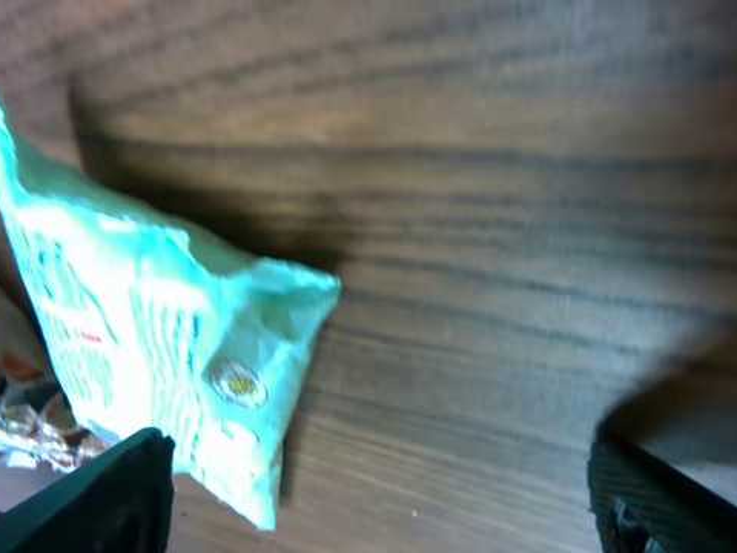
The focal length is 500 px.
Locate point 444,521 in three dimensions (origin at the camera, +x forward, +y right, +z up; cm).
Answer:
(13.6, 2.1, -6.7)

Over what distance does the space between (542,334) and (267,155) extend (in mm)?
61

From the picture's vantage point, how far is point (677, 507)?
0.066m

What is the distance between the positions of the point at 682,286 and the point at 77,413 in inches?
6.65

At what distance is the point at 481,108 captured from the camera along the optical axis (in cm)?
7.1

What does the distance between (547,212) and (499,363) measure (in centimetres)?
3.4

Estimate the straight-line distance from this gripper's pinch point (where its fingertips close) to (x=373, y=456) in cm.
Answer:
4.3

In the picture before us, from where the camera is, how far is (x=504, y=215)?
7.8cm

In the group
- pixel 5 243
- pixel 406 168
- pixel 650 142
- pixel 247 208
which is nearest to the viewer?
pixel 650 142

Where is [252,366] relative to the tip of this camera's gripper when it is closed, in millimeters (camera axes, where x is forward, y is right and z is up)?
(7, -28, 16)

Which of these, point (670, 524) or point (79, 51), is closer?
point (670, 524)

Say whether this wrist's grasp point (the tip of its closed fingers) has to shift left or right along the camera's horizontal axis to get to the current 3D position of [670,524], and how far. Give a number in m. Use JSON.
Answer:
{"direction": "right", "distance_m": 0.038}

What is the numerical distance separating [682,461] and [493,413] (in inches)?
1.38

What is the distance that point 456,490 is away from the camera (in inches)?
4.92

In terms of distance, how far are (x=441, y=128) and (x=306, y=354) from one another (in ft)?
0.171

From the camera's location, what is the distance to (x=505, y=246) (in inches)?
3.19

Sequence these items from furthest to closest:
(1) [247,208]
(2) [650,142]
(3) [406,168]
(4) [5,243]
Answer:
1. (4) [5,243]
2. (1) [247,208]
3. (3) [406,168]
4. (2) [650,142]

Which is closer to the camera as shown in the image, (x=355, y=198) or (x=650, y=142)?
(x=650, y=142)

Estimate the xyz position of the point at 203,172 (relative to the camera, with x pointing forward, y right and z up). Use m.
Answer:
(0.108, -0.035, 0.022)

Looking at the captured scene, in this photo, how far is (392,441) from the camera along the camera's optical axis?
12.8 centimetres

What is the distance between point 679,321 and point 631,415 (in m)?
0.022

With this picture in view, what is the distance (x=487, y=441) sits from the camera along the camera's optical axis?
109mm

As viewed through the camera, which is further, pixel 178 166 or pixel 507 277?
pixel 178 166

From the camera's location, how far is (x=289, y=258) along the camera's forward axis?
109 mm

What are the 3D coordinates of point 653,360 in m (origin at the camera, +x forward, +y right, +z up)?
(0.078, 0.046, -0.014)

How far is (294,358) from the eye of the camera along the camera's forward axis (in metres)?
0.101

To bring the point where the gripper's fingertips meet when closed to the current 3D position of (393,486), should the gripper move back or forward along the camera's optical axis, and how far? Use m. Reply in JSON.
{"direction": "forward", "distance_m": 0.044}
